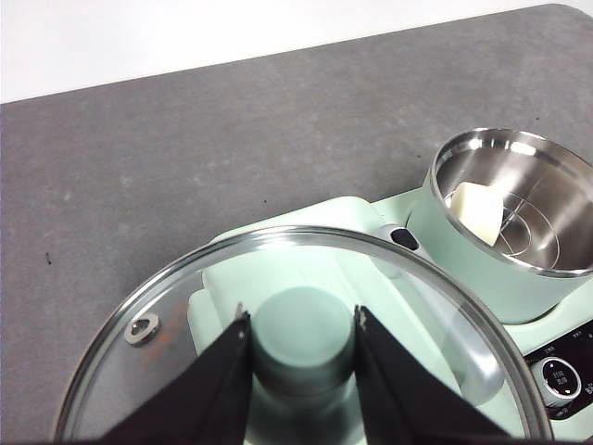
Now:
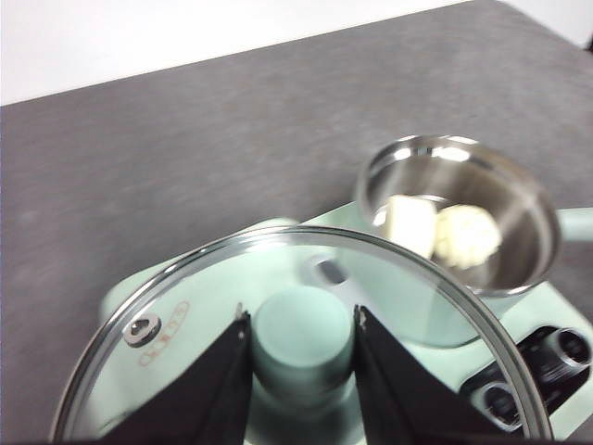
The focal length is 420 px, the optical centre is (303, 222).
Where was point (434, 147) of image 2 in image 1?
[502, 141]
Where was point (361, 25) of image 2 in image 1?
[429, 25]
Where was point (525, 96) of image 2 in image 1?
[591, 102]
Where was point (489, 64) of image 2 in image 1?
[556, 69]
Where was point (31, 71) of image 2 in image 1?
[130, 55]
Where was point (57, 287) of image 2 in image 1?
[152, 244]
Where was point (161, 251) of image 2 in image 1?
[240, 221]
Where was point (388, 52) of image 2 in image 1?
[455, 52]
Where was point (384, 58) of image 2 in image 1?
[450, 58]
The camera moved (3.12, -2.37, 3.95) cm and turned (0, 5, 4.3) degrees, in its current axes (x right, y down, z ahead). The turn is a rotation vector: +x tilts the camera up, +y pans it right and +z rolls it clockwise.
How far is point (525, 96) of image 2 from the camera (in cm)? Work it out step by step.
Match in image 1: (591, 102)
Lens distortion: small
With the camera's turn undone = (591, 102) rotated by (0, -5, -4.3) degrees = (531, 89)
Shift in y = 89 - 96 = -7 px, too small to triangulate
Depth by eye: about 69.0 cm
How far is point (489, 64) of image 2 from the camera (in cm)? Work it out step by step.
Match in image 1: (556, 69)
Lens distortion: small
With the camera's turn undone = (556, 69) rotated by (0, -5, -4.3) degrees = (497, 60)
Shift in x = 497 - 489 = 8 px, too small to triangulate
Depth by eye: about 74.1 cm
